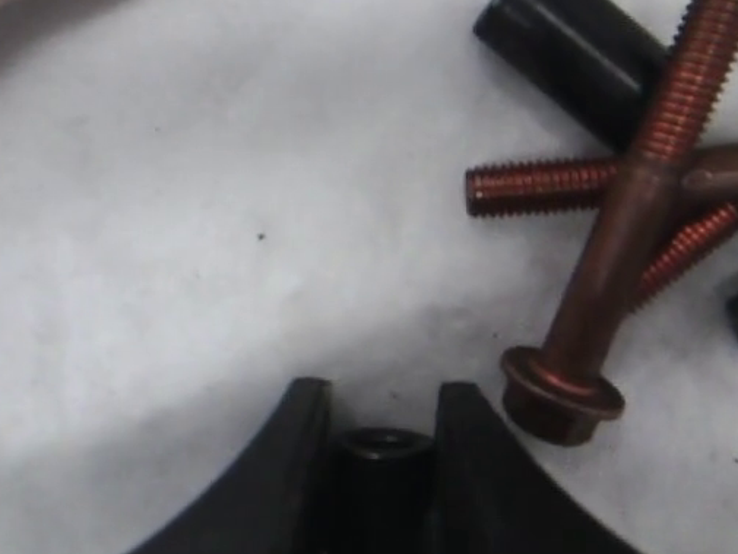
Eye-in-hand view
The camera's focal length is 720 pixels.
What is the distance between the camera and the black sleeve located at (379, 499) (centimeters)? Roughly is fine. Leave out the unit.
11
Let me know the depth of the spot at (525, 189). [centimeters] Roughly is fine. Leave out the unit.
11
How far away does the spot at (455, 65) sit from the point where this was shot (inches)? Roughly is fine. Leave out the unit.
5
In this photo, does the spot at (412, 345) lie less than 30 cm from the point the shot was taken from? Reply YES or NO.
YES
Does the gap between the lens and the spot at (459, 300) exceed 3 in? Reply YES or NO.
YES
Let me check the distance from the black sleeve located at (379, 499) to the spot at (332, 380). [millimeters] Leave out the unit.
23
